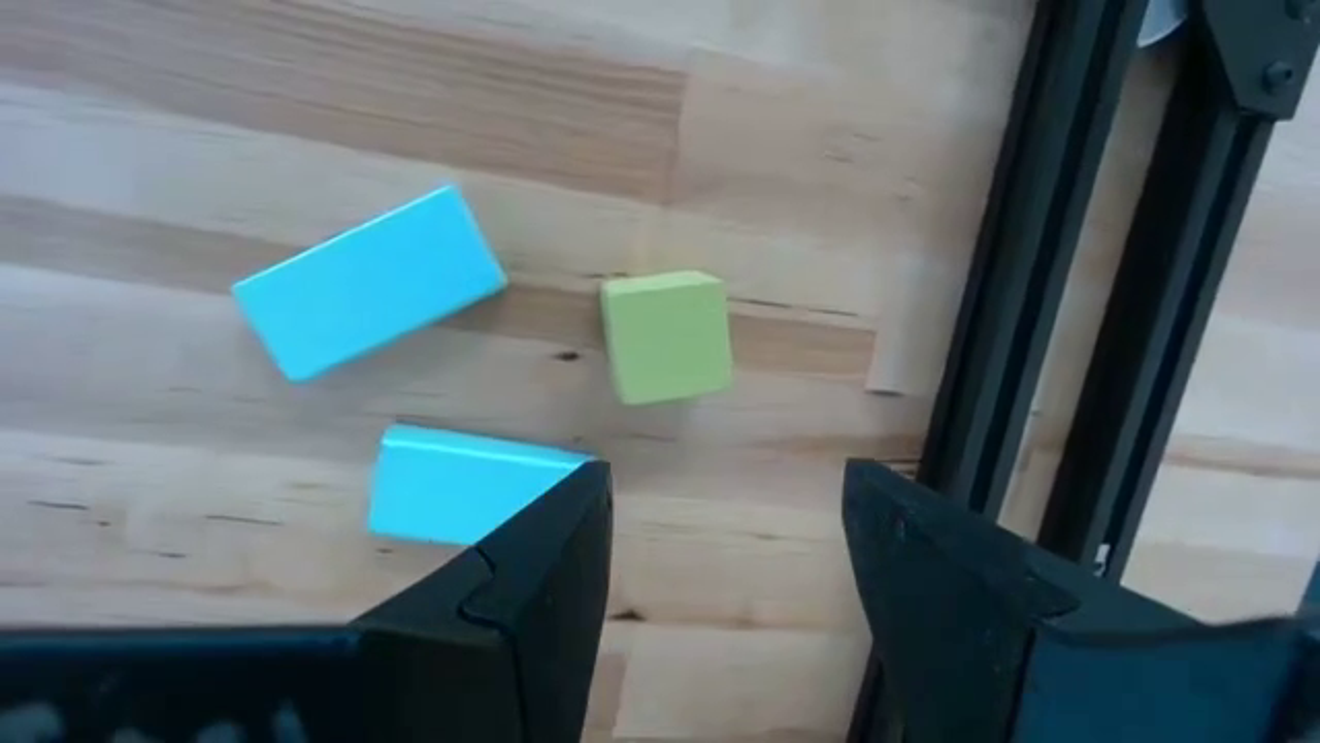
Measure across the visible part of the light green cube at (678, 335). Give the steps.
Actual span: about 3.2 cm
Endpoints: (607, 344), (730, 329)
Span in the image = sqrt((730 - 607)^2 + (344 - 329)^2) = 124 px
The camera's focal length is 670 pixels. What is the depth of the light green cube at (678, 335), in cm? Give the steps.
Depth = focal length * actual span / span in the image = 670 * 3.2 / 124 = 17.3 cm
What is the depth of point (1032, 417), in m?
0.235
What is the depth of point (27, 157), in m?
0.167
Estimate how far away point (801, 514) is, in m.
0.230
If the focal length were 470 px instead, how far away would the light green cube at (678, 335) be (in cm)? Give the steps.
Depth = focal length * actual span / span in the image = 470 * 3.2 / 124 = 12.1 cm
